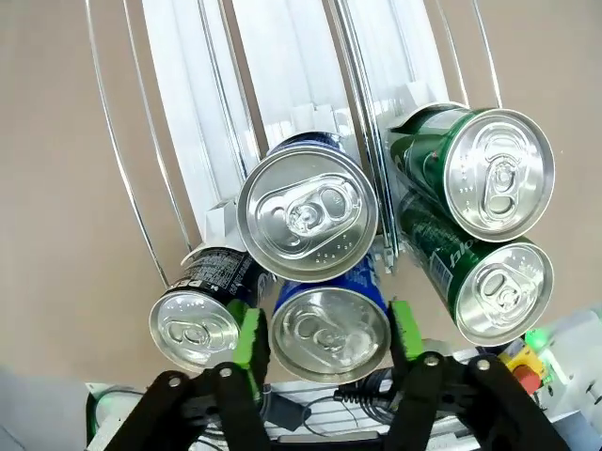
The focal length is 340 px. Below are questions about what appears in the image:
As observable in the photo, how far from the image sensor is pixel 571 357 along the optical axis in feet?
1.275

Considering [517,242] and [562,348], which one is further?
[562,348]

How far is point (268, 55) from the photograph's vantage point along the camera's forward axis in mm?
227

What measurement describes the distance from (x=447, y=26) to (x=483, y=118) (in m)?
0.164

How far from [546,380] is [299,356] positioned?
0.550m

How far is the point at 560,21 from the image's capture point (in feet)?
0.645

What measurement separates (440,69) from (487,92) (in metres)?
0.045

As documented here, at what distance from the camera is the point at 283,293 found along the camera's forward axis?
0.448ft

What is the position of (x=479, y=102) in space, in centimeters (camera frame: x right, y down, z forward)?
(14.1, -10.0, 23.1)

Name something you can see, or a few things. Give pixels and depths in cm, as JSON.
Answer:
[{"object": "Pepsi can", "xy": [193, 324], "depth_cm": 16.0}]

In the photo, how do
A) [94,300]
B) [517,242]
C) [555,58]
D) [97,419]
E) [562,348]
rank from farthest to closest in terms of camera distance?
[97,419] > [562,348] > [94,300] > [555,58] > [517,242]

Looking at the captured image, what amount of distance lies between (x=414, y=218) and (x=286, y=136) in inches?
4.28

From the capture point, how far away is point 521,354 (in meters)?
0.405

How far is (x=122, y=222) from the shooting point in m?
0.283

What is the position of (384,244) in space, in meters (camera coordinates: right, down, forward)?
(0.066, 0.012, 0.262)

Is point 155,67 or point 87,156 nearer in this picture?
point 155,67

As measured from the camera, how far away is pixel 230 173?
256mm

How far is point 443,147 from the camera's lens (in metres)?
0.115
